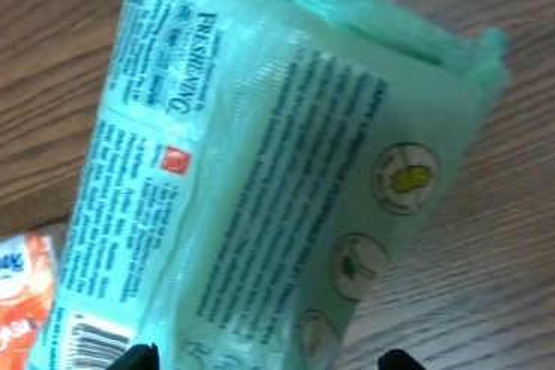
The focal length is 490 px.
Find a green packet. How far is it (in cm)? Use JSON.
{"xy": [295, 107], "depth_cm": 8.9}
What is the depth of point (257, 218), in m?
0.097
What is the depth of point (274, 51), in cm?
8.8
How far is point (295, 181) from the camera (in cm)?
9.3
